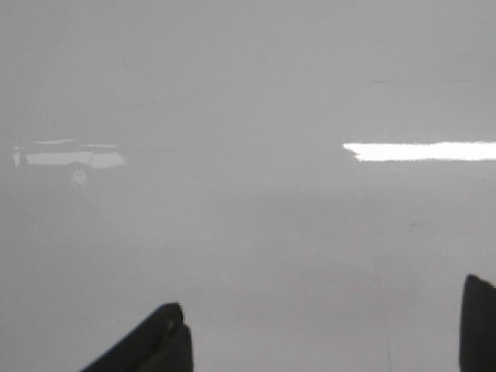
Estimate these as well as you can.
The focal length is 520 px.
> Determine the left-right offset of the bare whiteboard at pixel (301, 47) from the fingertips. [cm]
1.7 centimeters to the left
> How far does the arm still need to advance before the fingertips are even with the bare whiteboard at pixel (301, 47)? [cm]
Roughly 28.8 centimeters
